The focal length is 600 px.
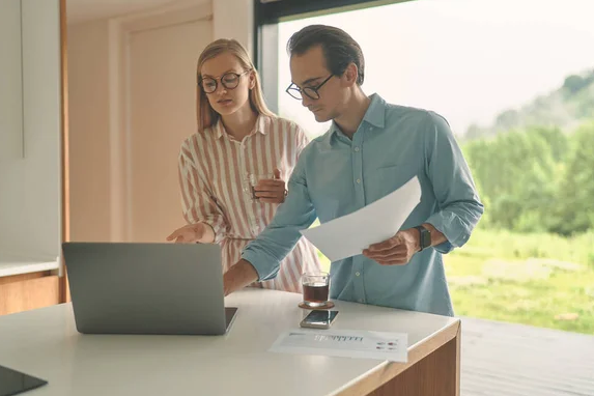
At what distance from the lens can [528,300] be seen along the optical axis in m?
4.05

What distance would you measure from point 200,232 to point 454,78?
2.33 metres

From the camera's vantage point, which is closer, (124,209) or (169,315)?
(169,315)

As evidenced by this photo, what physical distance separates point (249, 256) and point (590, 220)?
274cm

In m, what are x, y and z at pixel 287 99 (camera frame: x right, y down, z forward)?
(-0.06, -0.62, 3.75)

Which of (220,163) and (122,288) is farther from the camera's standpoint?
(220,163)

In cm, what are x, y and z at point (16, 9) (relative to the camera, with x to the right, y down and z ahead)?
(-134, -90, 287)

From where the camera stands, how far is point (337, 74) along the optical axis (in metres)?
1.78

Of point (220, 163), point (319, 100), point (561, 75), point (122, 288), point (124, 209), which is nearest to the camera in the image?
point (122, 288)

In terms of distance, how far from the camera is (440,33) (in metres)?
3.73

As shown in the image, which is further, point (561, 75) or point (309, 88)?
point (561, 75)

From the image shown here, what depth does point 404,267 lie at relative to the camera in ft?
5.67

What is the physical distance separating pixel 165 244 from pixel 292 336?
0.35 metres

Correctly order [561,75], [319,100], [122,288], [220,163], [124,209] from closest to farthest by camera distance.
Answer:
[122,288] < [319,100] < [220,163] < [561,75] < [124,209]

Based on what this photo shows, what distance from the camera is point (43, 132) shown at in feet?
9.47

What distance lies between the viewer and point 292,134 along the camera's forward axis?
2.25 m

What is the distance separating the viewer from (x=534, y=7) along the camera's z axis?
365cm

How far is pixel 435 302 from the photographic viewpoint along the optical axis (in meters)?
1.76

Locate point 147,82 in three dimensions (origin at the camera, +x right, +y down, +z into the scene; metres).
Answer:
(-1.03, -0.79, 4.14)

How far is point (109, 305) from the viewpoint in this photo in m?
1.37

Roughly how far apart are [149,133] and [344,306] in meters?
2.84

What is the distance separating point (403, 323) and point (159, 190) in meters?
2.96

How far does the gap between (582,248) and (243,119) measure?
8.42ft
